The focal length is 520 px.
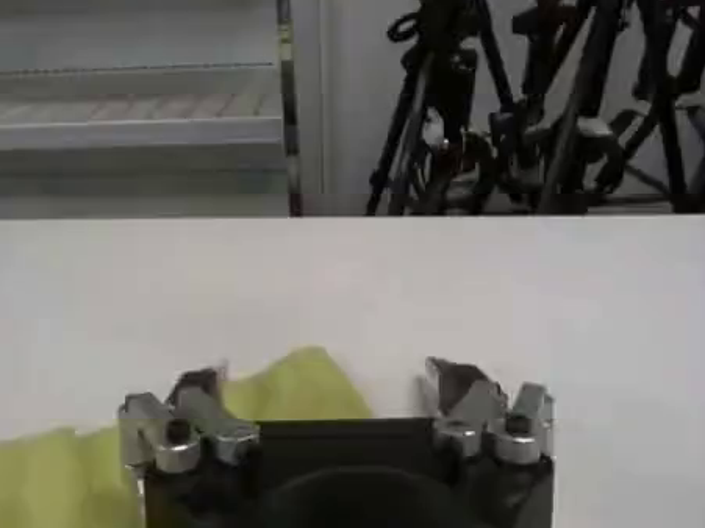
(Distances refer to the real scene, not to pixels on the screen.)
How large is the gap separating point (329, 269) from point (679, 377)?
0.182 m

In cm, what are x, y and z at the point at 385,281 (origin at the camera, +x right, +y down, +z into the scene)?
(1.8, 1.0, 30.0)

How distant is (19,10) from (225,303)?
1.119 metres

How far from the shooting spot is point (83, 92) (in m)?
0.942

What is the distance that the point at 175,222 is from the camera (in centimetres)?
36.2

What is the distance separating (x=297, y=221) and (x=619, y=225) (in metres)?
0.217

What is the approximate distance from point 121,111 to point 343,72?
0.560 metres

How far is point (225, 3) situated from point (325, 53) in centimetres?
25.8

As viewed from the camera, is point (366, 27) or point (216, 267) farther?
point (366, 27)

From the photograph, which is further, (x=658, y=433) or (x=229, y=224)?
(x=229, y=224)

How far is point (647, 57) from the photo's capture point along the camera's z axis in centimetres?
94.7

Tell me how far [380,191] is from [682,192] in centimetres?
59.7

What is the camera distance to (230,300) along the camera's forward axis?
0.935 ft

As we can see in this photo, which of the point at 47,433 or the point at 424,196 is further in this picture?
the point at 424,196

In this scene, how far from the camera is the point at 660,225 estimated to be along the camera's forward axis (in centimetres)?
35.5

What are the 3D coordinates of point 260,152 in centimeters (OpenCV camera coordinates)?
(-20.5, -24.6, 113.5)

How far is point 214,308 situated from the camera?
278 mm

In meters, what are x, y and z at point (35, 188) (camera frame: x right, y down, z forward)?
(-0.769, -0.183, 1.199)

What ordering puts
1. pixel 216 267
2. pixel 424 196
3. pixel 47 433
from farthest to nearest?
pixel 424 196, pixel 216 267, pixel 47 433

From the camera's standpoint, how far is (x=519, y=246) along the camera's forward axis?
334mm

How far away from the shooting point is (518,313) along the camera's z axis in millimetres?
276

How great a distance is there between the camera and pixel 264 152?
1.134 m

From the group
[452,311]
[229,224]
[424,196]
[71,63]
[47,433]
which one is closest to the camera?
[47,433]
